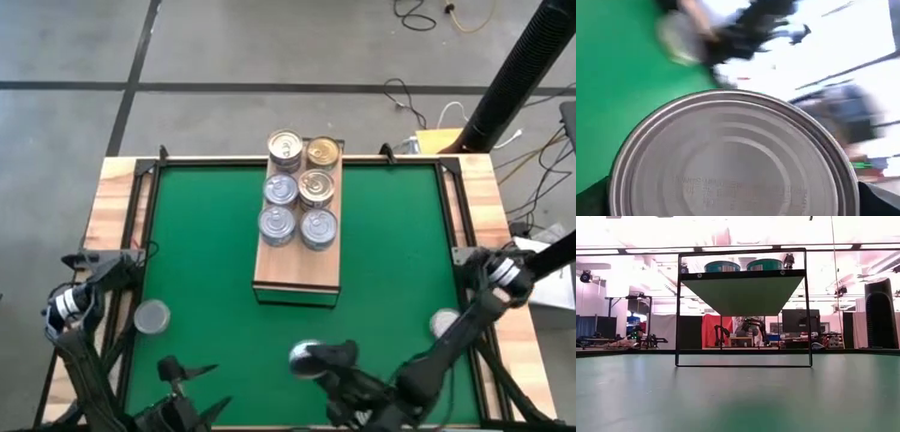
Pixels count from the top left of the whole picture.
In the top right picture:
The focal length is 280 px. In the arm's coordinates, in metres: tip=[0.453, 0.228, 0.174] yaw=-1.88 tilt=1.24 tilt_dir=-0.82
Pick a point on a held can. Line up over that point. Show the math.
Held can: at (734, 195)
Spot straight below the gripper: (737, 193)
Gap right in the image ≈ -0.012 m
Gap up in the image ≈ -0.007 m
Image right, in the arm's axes = (cos(yaw), sin(yaw)) = (cos(-1.88), sin(-1.88)) = (-0.304, -0.953)
Image up, in the arm's axes = (-sin(yaw), cos(yaw)) = (0.953, -0.304)
Move = gap right · image right + gap up · image up = -0.012 · (-0.304, -0.953) + (-0.007) · (0.953, -0.304) = (-0.003, 0.014) m
New position = tip + move = (0.453, 0.228) + (-0.003, 0.014) = (0.450, 0.242) m
Length of the move = √((-0.003)² + 0.014²) = 0.014 m
Lined up before moving (within 0.02 m)? 0.014 < 0.02, so yes
